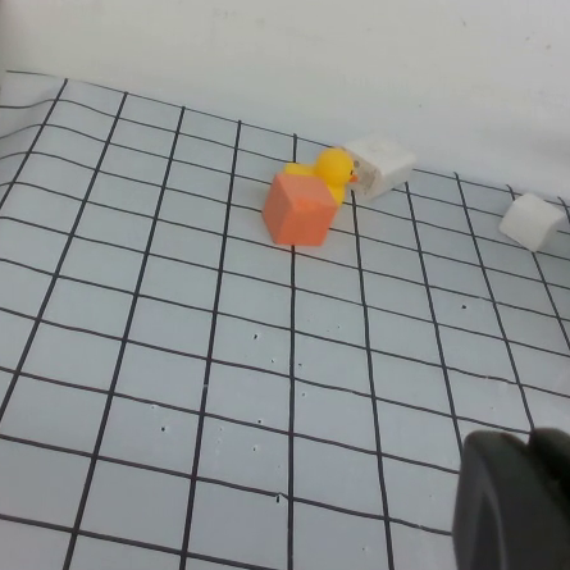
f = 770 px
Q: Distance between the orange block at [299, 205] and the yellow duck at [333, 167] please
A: Approximately 7.5 centimeters
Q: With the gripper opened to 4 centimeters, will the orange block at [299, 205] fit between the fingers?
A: No
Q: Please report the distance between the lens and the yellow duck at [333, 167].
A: Approximately 58.9 centimeters
